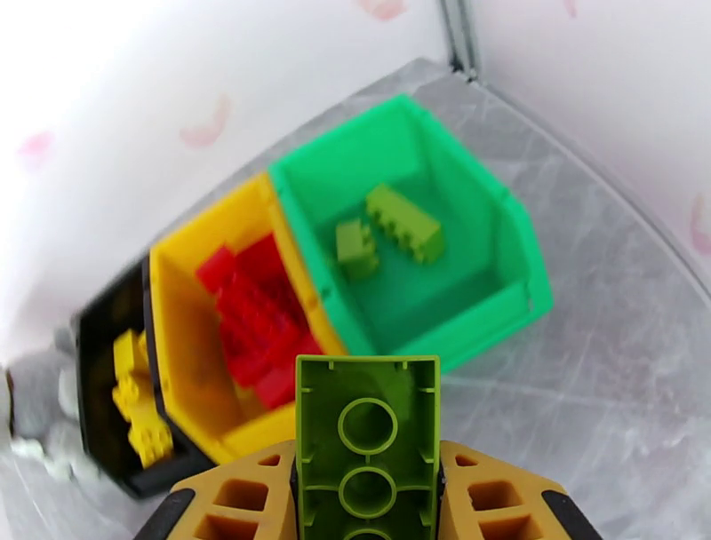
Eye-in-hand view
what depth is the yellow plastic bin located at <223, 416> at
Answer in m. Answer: 0.23
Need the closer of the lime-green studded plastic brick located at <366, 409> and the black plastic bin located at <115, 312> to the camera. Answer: lime-green studded plastic brick
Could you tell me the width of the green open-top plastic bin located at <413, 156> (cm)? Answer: 12
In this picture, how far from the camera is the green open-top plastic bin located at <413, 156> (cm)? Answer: 30
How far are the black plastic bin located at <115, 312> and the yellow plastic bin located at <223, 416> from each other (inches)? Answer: 6
